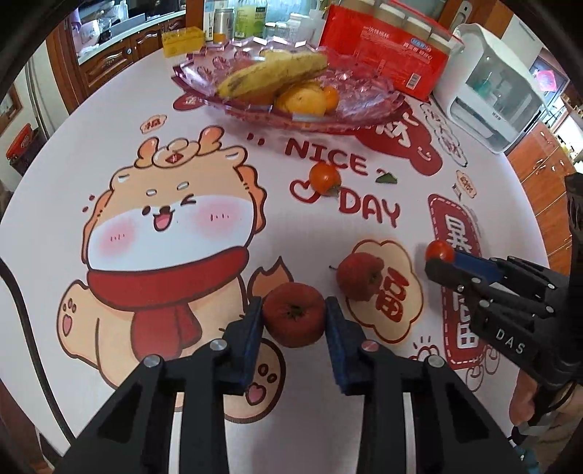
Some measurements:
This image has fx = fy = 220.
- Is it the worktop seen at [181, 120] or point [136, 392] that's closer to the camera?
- Point [136, 392]
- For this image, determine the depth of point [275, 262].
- 169 mm
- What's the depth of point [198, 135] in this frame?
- 212 mm
